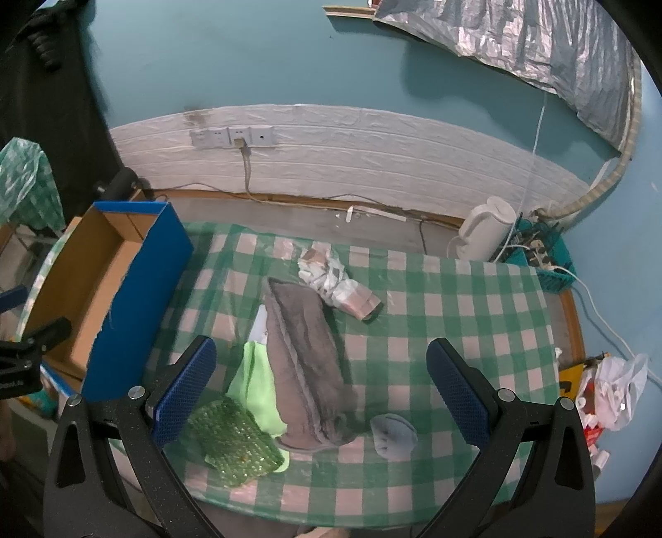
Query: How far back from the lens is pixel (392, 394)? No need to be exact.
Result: ~0.29 m
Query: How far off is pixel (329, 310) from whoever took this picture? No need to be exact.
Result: ~0.36 m
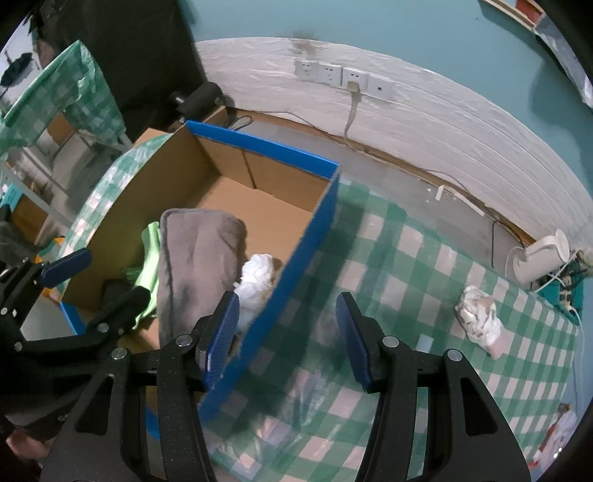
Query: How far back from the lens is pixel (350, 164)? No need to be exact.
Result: ~0.81 m
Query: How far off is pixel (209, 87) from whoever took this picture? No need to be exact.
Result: ~0.80 m
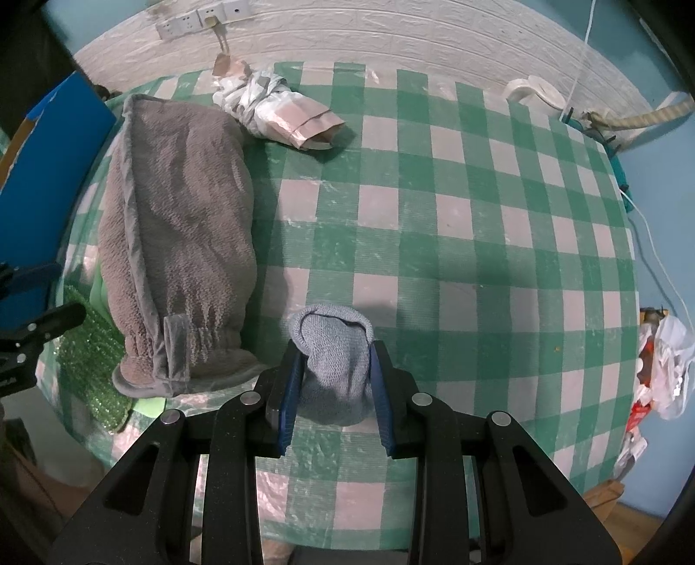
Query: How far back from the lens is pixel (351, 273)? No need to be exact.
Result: ~0.18 m
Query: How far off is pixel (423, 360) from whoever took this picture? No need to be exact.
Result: ~0.17 m
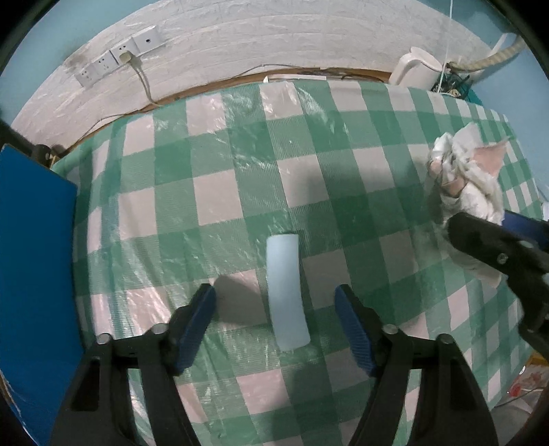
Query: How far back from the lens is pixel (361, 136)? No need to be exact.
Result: ~0.15 m
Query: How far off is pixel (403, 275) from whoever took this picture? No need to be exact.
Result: ~0.13 m
